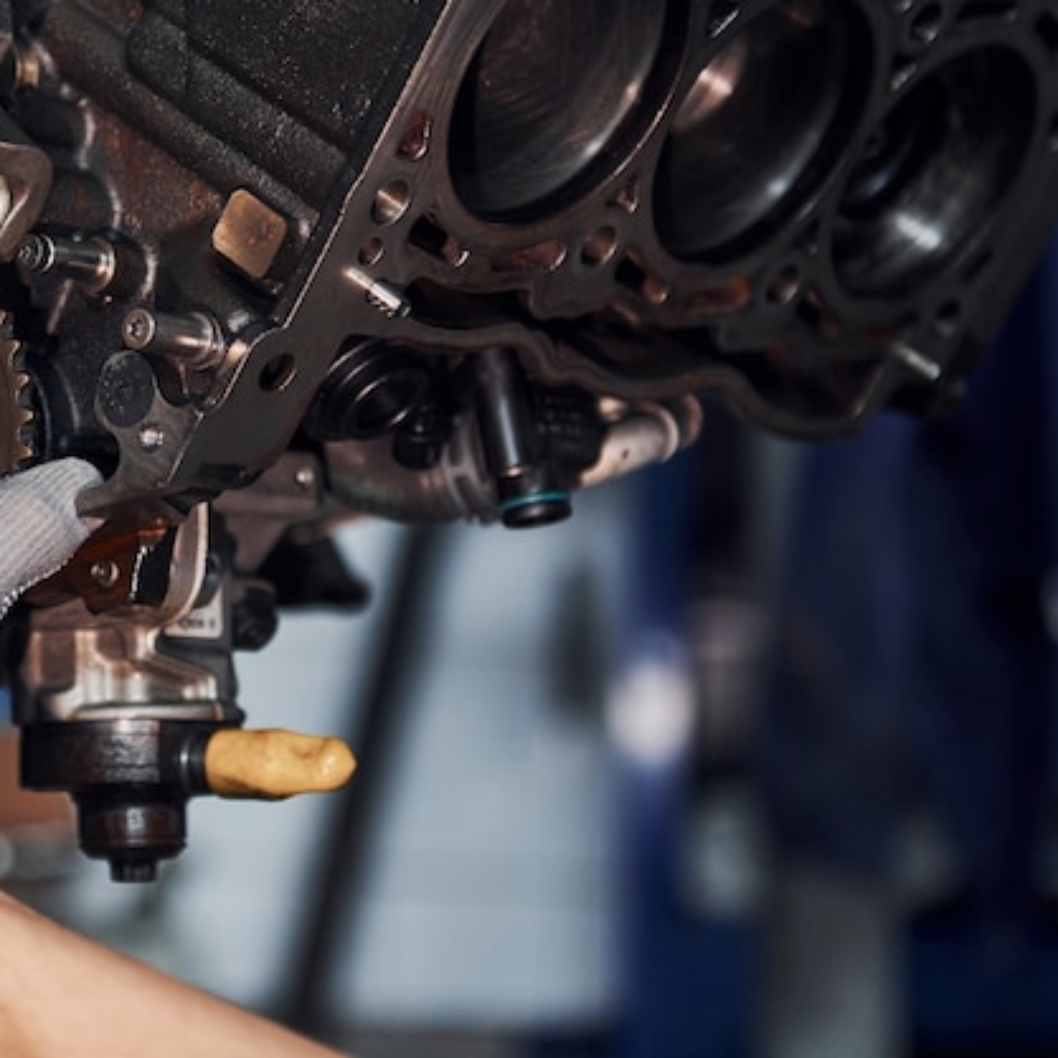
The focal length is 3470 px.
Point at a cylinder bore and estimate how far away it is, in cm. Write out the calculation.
Pixel: (934, 173)
Edges: (851, 290), (1016, 54)
Apparent size = √((1016 − 851)² + (290 − 54)²) = 288 px
True size ≈ 9.1 cm
Distance from the camera = focal length × true size ÷ apparent size = 3470 × 9.1 ÷ 288 = 109.6 cm
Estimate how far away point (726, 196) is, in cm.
103.4
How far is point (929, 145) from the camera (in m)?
1.093
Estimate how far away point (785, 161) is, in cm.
102.8
